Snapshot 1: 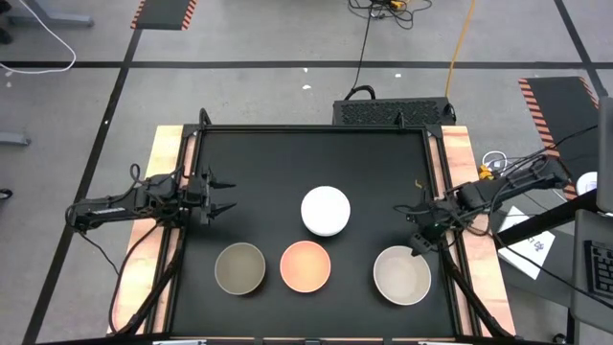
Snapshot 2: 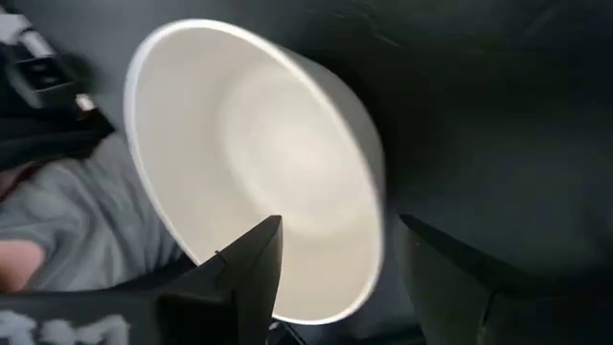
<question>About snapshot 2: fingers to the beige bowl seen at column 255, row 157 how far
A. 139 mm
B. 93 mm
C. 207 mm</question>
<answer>A</answer>
